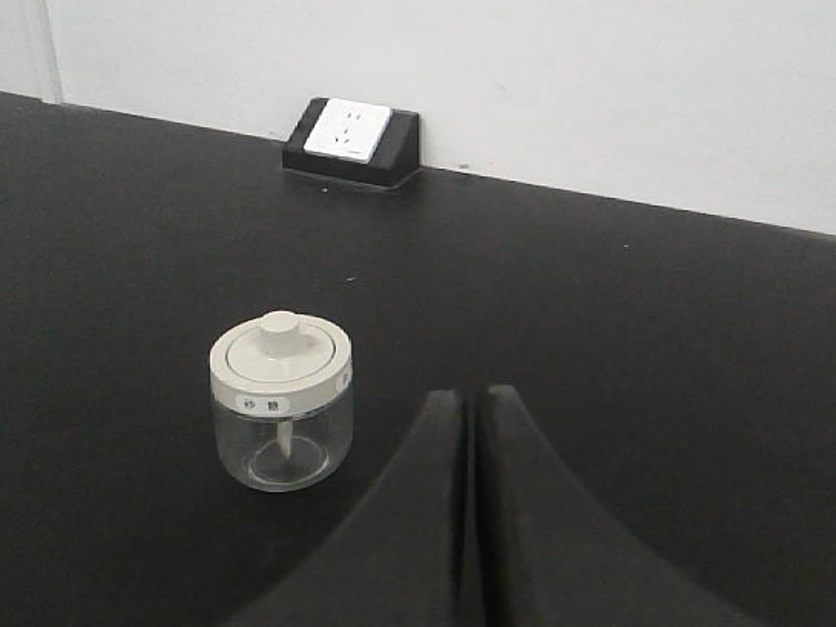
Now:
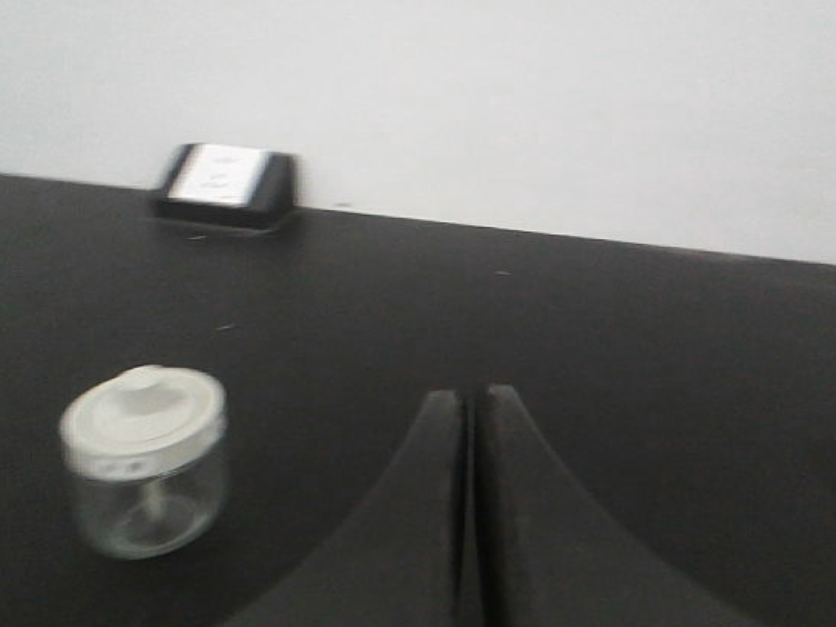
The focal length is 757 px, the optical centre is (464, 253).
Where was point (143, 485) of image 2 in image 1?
[278, 423]
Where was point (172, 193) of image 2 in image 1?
[300, 146]
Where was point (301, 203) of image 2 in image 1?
[424, 162]
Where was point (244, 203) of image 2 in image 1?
[367, 159]
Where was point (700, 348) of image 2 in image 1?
[833, 341]
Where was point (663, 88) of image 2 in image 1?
[814, 59]
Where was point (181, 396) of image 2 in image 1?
[314, 343]
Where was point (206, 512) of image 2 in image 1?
[332, 456]
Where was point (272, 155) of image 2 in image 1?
[394, 113]
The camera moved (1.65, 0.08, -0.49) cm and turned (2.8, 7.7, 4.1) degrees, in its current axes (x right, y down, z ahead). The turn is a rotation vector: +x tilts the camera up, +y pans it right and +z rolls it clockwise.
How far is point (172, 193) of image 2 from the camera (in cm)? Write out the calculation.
In image 1: (300, 146)
Lens distortion: small
Corrected for the turn = (300, 146) rotated by (-2.8, -7.7, -4.1) degrees = (185, 196)
Shift in x = 185 - 172 = 13 px
Pixels from centre = 185 - 464 = -279 px
Depth = (focal length * move right - pixels from centre * move ahead) / shift = (757 * 1.65 - (-279) * (-0.49)) / 13 = (1249.05 - 136.71) / 13 = 1112.34 / 13 = 85.6 cm
